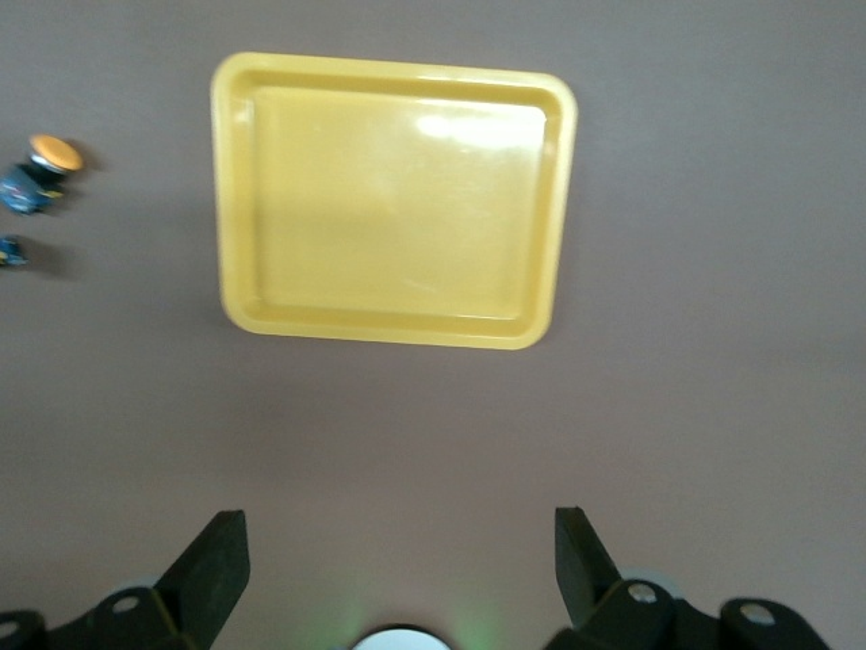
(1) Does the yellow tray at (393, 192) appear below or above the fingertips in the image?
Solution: Above
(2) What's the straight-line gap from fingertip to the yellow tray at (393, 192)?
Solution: Around 411 mm
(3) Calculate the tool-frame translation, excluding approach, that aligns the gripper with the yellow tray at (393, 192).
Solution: Left 29 mm, up 151 mm
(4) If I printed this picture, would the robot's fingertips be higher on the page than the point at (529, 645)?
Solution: Yes
